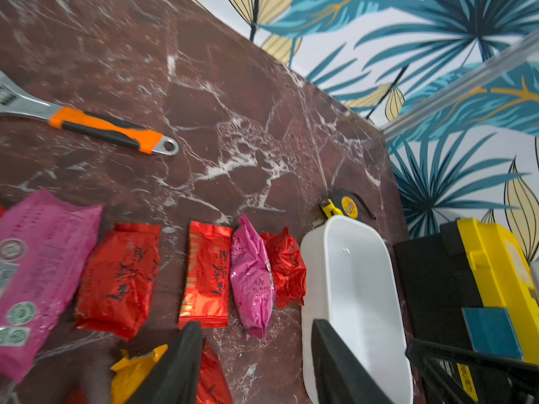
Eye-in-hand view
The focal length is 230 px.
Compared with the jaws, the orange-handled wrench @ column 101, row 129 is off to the left.
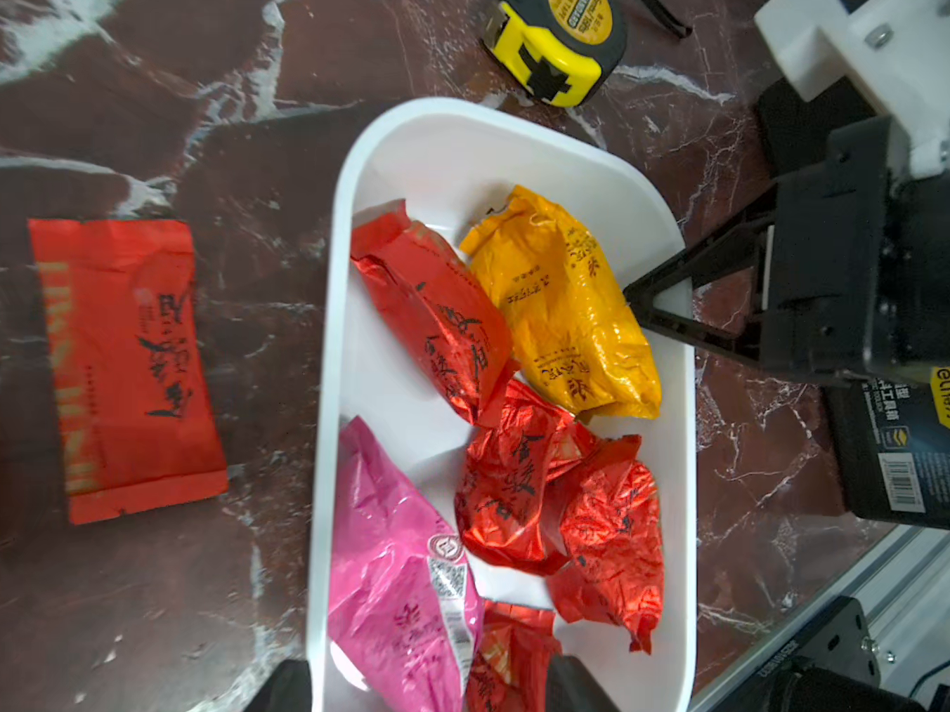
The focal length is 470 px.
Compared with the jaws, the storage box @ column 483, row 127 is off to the right.
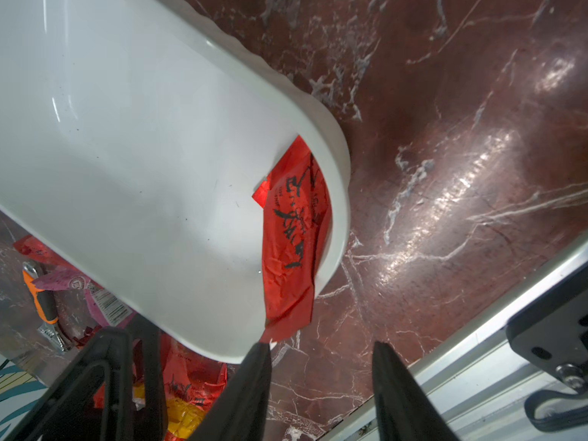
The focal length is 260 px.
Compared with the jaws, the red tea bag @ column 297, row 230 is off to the left.
